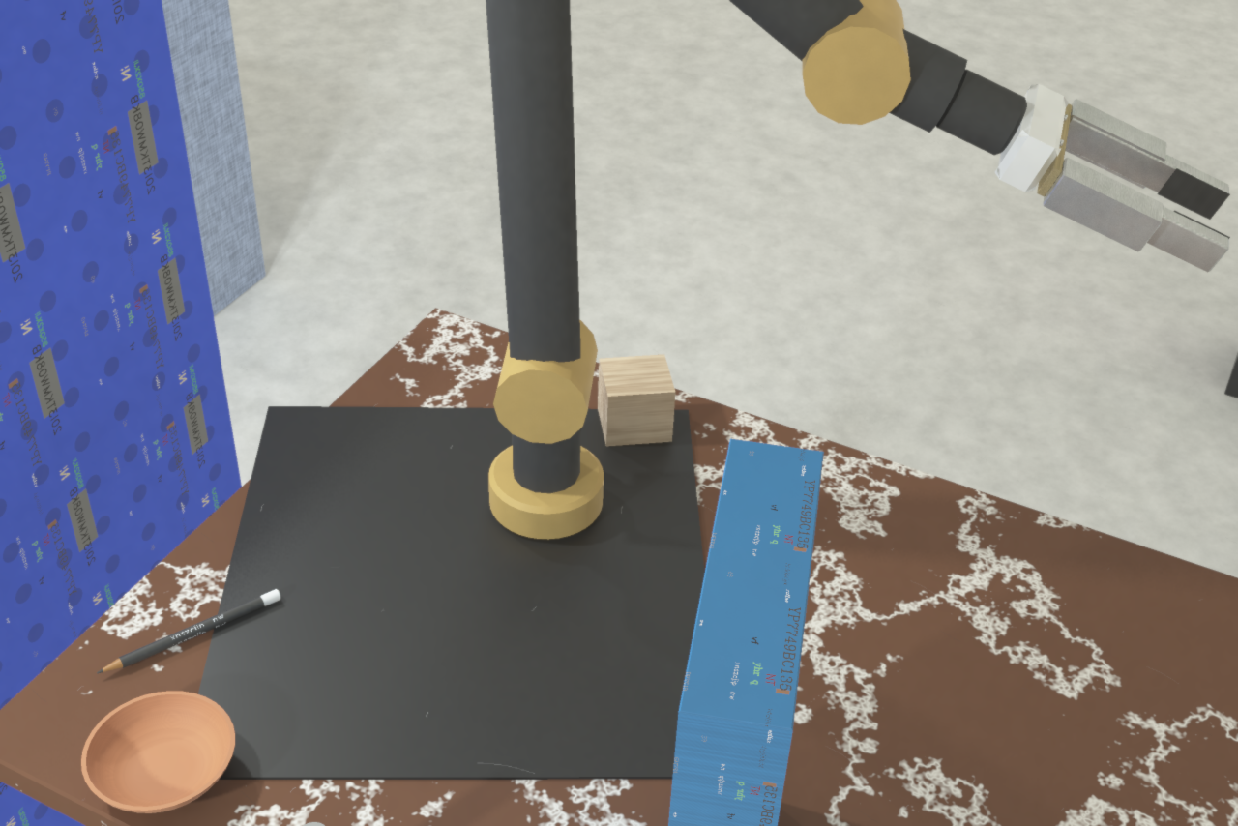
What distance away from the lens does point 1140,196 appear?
99.1cm

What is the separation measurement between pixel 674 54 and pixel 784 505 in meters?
3.28

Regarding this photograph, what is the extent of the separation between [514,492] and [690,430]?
19.5 cm

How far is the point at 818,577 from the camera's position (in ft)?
3.89

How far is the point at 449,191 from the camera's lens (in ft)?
11.00

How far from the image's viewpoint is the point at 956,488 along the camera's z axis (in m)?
1.27

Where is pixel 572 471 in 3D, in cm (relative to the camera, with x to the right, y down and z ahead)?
(-3.7, 4.6, 119.5)

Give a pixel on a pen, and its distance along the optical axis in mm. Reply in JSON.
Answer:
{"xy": [193, 631], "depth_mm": 1108}

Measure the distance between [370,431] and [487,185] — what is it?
2.15 m

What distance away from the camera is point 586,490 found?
120.0cm

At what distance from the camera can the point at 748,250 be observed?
320.8cm

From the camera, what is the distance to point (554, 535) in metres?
1.20

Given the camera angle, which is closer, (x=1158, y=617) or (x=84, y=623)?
(x=1158, y=617)

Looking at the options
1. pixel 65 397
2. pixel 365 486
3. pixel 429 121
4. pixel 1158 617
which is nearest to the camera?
pixel 1158 617

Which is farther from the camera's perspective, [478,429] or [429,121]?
[429,121]

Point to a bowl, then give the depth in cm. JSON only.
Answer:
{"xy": [158, 752], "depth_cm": 102.6}

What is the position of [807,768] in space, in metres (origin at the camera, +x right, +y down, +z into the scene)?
(0.130, 0.245, 1.042)

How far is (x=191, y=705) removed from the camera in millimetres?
1039

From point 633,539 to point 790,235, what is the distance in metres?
2.14
